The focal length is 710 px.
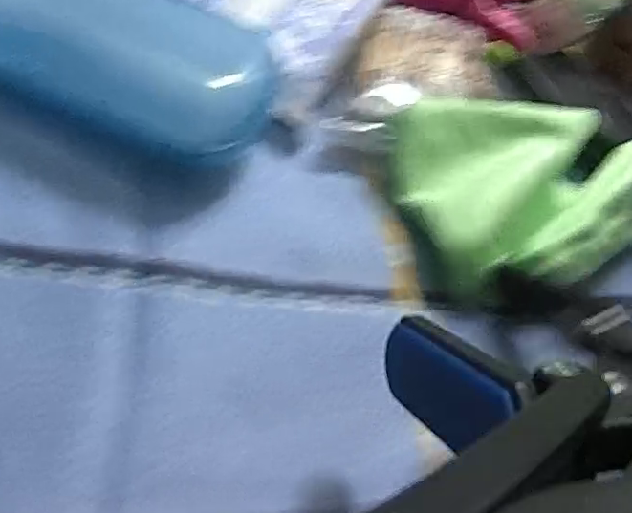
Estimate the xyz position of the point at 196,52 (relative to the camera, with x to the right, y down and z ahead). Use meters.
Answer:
(-0.033, -0.057, 0.192)

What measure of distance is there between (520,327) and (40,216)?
0.468ft

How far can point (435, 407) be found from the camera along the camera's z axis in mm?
127

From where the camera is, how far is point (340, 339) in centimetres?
18.7

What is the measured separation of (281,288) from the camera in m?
0.191

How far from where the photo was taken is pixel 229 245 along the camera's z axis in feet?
0.640

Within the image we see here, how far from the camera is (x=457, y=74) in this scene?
0.253m

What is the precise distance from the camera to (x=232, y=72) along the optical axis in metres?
0.192

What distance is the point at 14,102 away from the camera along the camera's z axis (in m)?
0.203

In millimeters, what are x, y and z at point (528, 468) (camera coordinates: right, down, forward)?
(26, 25, 79)

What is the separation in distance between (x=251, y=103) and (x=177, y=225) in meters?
0.040

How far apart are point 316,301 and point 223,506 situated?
2.55 inches

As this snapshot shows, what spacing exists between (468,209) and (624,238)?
0.067 metres

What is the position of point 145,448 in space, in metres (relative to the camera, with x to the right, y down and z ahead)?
(-0.036, 0.043, 0.150)

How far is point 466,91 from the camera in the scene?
248 mm

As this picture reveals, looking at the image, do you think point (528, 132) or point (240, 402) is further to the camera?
point (528, 132)

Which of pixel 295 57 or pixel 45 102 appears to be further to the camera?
pixel 295 57

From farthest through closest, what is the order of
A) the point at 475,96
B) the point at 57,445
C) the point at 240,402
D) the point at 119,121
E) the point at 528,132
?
1. the point at 475,96
2. the point at 528,132
3. the point at 119,121
4. the point at 240,402
5. the point at 57,445

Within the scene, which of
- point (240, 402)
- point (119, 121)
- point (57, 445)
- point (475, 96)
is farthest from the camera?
point (475, 96)

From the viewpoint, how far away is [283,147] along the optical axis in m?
0.229

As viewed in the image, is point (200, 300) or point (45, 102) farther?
point (45, 102)

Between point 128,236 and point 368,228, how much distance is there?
7.3cm

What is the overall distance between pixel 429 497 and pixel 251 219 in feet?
0.455
